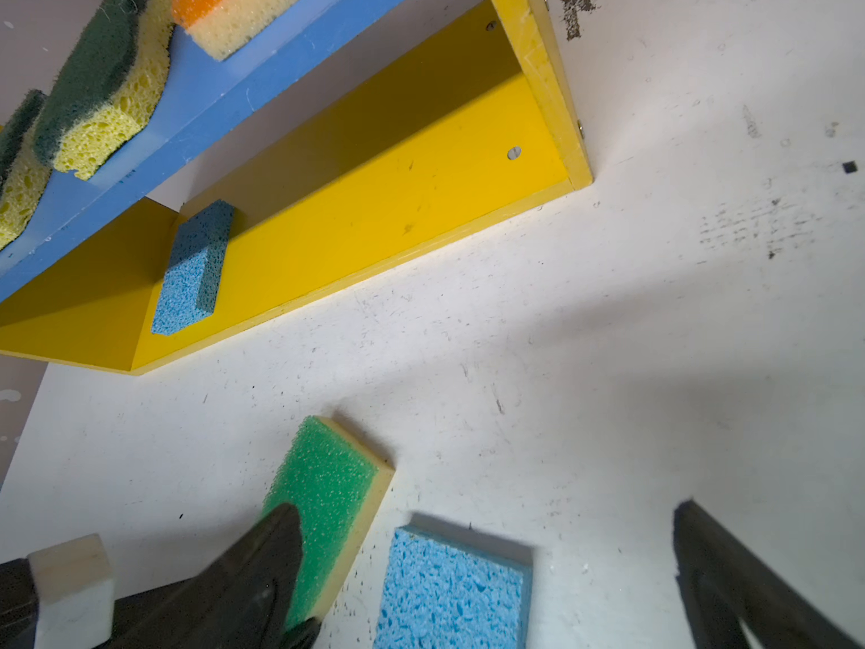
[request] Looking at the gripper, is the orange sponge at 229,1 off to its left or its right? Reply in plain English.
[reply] Should be left.
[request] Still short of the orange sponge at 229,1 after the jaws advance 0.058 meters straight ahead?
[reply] Yes.
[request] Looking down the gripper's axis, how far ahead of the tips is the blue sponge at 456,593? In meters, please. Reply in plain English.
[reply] It's 0.041 meters.
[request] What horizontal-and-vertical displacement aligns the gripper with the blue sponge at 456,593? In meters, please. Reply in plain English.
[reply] Shift it 0.013 meters left and 0.108 meters down.
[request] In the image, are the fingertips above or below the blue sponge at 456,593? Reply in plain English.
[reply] The fingertips appear above the blue sponge at 456,593 in the image.
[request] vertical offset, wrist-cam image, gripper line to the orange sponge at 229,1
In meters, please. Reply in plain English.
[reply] Estimate: 0.117 meters up.
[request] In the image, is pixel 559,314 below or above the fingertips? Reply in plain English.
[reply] Pixel 559,314 appears above the fingertips in the image.
